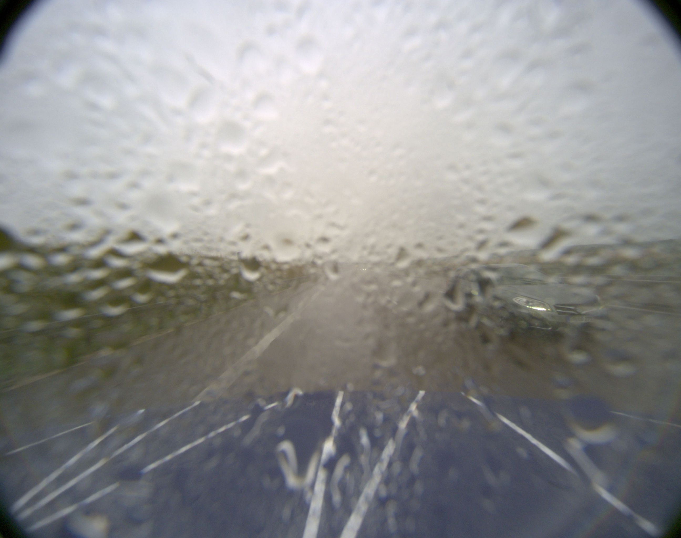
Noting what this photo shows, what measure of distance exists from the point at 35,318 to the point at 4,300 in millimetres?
957

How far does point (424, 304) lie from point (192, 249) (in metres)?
19.2

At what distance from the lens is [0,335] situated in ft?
19.0

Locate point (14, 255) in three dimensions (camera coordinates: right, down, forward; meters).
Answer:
(-11.80, -0.59, 8.63)

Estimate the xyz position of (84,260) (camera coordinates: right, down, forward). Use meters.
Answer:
(-11.64, -0.50, 10.80)

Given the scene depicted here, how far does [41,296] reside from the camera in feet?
24.3

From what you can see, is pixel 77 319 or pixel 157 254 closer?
pixel 77 319

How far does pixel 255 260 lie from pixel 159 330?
25.9 m

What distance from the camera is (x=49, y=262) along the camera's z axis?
932 centimetres

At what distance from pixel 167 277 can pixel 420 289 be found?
13.8m

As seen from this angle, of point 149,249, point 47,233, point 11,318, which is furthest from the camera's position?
point 149,249

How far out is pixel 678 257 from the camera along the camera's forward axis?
23.1 m

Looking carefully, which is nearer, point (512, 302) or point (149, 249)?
point (512, 302)

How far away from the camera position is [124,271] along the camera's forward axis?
457 inches

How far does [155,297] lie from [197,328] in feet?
18.7

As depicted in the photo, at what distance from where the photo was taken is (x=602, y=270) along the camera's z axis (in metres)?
28.6

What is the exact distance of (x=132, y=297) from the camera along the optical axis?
32.6ft

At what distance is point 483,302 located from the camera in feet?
24.5

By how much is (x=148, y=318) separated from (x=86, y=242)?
32.7 ft

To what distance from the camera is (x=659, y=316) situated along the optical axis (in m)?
6.99

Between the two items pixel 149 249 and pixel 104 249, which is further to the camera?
pixel 149 249

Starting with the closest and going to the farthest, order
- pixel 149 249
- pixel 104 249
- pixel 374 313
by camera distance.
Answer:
1. pixel 374 313
2. pixel 104 249
3. pixel 149 249

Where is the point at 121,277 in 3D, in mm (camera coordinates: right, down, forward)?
(-10258, 281, 11131)
